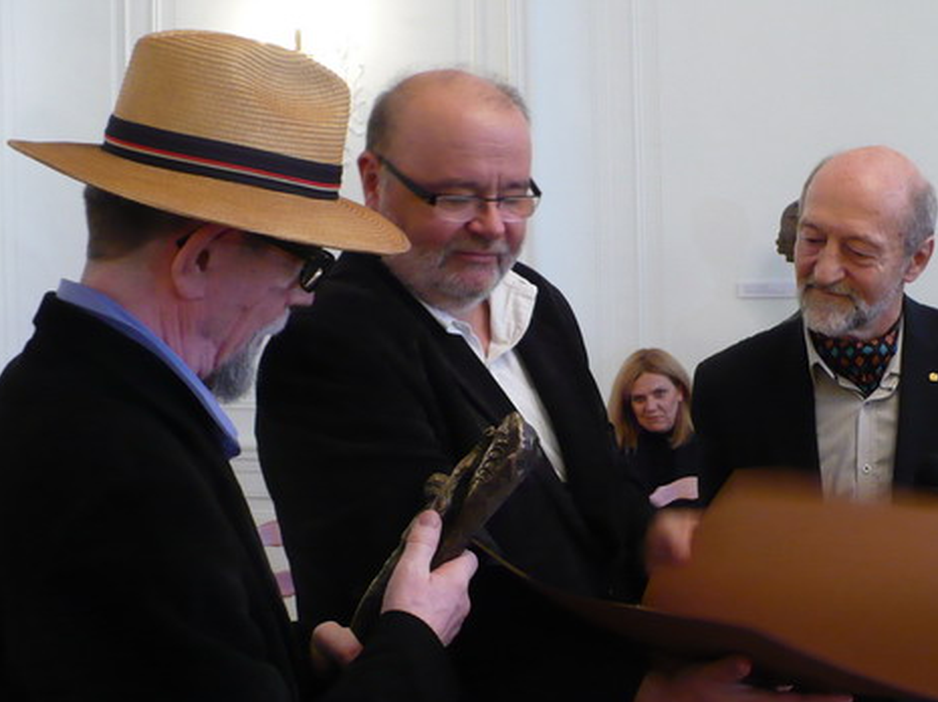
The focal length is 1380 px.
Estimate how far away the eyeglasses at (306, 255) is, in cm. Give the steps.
Opposite edges: (184, 235), (320, 283)
Real size ≈ 13.3 cm
Apparent size = √((320 - 184)² + (283 - 235)²) = 144 px
Depth = focal length × real size / apparent size = 1380 × 13.3 / 144 = 127.5 cm
